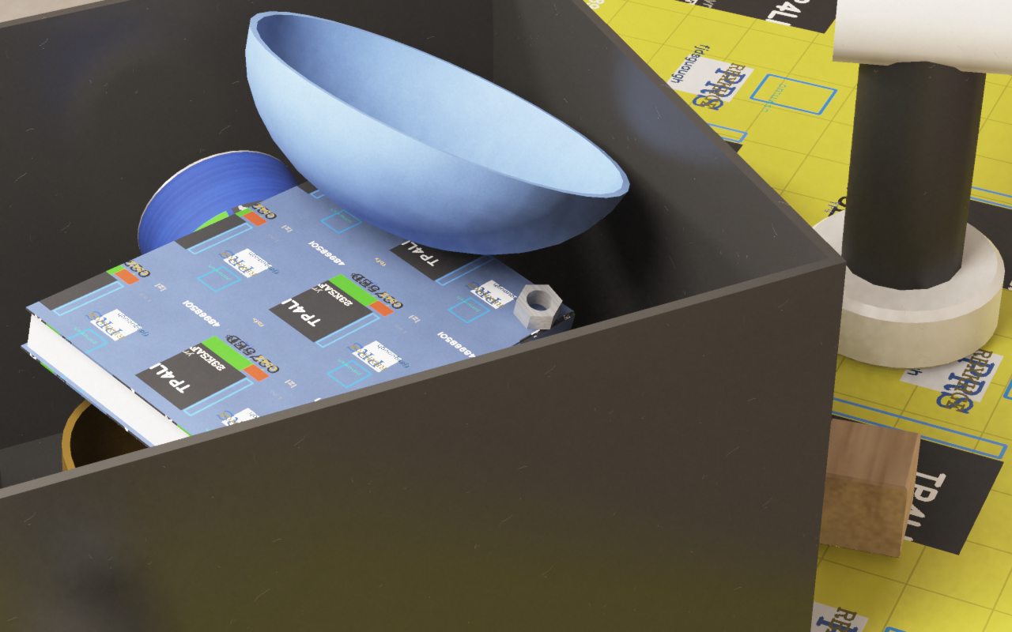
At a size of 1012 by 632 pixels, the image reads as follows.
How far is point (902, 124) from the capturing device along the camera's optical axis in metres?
1.183

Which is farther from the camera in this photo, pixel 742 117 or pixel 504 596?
pixel 742 117

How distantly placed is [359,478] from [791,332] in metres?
0.172

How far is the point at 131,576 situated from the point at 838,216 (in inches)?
20.98

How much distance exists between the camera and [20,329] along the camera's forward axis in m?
1.154

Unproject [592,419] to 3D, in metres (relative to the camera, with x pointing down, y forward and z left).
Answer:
(0.037, 0.918, -0.031)

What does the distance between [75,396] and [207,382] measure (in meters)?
0.263

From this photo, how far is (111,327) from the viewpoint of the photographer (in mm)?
955

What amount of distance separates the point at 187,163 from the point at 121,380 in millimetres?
232

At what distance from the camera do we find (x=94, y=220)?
113.9cm

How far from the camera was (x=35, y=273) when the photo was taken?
1141 millimetres

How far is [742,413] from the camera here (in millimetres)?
950

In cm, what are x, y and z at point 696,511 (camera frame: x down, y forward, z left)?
(7.4, 96.9, -7.2)

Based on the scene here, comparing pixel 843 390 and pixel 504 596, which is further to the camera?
pixel 843 390

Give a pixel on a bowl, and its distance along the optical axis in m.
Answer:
(436, 114), 1.102 m

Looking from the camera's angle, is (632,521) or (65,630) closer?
(65,630)

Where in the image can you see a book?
(271,317)

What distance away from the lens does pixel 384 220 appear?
3.237ft

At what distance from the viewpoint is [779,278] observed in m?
0.921
